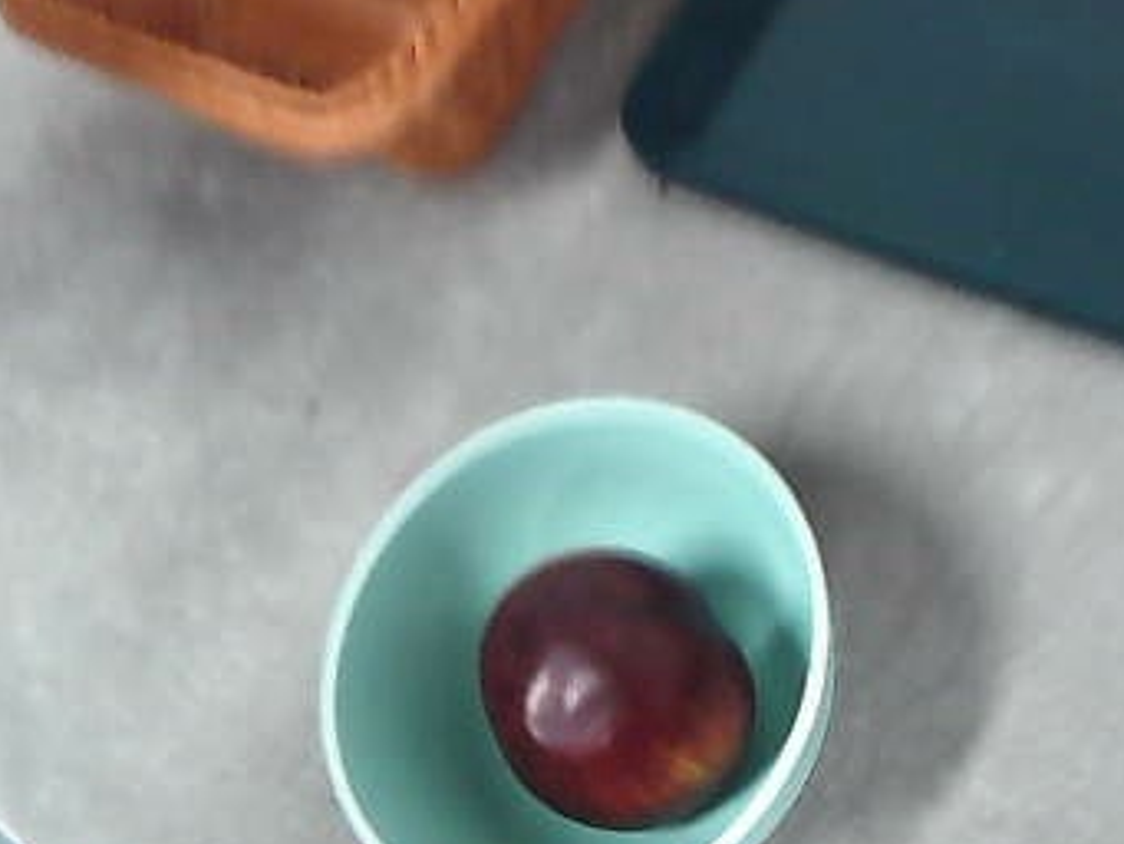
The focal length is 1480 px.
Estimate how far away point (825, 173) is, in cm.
39.5
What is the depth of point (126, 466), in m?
0.462
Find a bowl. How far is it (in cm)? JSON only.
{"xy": [426, 792], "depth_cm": 35.1}
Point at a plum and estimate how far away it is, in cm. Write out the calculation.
Location: (611, 687)
Opposite edges: (551, 560), (681, 820)
Size in pixels = √((681 - 551)² + (820 - 560)²) = 291 px
Actual size ≈ 6.4 cm
Depth = focal length × actual size / size in pixels = 1480 × 6.4 / 291 = 32.5 cm
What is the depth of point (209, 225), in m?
0.484
